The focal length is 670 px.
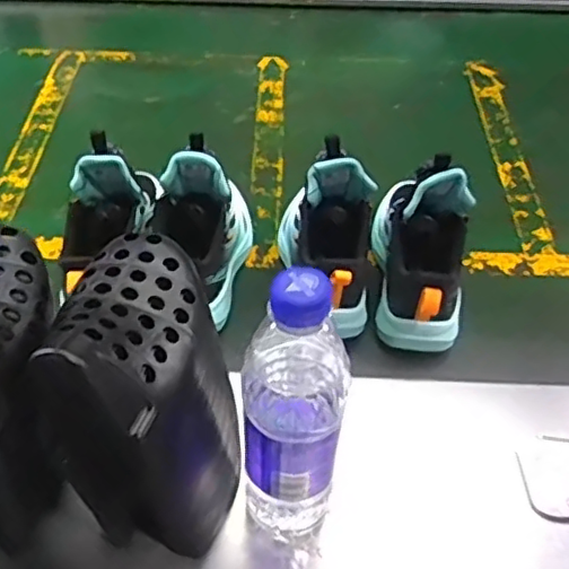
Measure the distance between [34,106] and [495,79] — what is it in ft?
2.080

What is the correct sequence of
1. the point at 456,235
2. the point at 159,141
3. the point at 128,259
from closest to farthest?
the point at 128,259, the point at 456,235, the point at 159,141

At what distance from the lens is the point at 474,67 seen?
39.83 inches

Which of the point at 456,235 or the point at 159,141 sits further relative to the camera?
the point at 159,141

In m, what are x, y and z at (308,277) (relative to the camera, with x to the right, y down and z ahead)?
(0.012, -0.003, 0.343)

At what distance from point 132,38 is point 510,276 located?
0.803 m

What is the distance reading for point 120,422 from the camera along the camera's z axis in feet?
1.139

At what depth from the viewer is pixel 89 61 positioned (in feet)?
3.221

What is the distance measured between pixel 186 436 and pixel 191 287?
0.094 m

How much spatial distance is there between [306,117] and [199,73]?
0.624 ft

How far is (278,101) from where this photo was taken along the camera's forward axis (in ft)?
3.099

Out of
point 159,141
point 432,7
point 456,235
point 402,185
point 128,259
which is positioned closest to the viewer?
point 128,259

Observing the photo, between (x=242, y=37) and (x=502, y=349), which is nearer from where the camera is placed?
(x=502, y=349)

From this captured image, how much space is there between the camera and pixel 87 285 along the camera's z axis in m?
0.408

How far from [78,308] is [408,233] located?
0.352m

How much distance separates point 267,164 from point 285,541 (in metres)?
0.494

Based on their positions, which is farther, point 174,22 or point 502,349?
point 174,22

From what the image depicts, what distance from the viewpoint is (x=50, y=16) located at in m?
1.173

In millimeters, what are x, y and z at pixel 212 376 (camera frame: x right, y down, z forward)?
(-52, 66, 474)

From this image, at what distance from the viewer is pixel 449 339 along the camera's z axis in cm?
63.0

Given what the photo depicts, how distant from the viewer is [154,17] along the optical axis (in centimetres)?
115.1

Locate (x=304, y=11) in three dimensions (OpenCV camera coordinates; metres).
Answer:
(0.029, -0.437, 1.138)

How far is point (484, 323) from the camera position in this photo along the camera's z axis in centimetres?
65.9
